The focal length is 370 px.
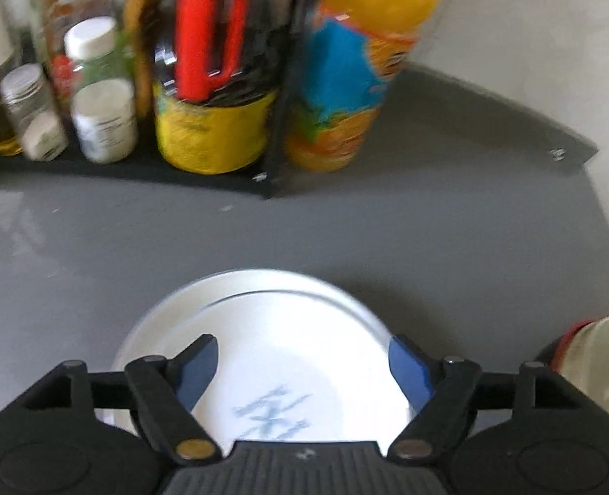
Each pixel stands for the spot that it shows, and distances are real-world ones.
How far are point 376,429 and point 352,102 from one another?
253mm

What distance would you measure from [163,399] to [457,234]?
0.369 m

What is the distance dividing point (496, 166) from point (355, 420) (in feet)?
1.265

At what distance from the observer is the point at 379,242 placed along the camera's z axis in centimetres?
35.0

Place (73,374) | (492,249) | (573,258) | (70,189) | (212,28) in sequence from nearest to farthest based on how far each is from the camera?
(73,374), (212,28), (70,189), (492,249), (573,258)

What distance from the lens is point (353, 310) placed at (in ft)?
0.865

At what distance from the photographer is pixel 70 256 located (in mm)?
272

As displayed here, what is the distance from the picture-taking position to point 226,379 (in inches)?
10.00

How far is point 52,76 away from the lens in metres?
0.251

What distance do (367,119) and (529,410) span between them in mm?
283

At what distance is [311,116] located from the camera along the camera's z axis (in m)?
0.303

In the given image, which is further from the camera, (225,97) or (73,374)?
(225,97)

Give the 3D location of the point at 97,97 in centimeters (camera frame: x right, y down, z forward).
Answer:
(-17.4, -12.7, 25.8)

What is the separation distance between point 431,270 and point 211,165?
0.229m

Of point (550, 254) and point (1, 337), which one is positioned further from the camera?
point (550, 254)

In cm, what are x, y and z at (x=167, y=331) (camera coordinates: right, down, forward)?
(-9.8, 6.0, 24.6)

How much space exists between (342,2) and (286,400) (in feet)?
0.941

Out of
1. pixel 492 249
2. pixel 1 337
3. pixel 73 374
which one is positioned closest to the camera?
pixel 73 374

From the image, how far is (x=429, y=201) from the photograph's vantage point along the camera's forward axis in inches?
15.35

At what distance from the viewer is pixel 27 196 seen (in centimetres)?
28.3

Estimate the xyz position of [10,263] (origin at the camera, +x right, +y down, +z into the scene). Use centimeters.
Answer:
(-26.2, 1.4, 25.3)

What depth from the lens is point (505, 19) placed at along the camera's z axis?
348 mm

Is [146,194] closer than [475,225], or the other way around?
[146,194]
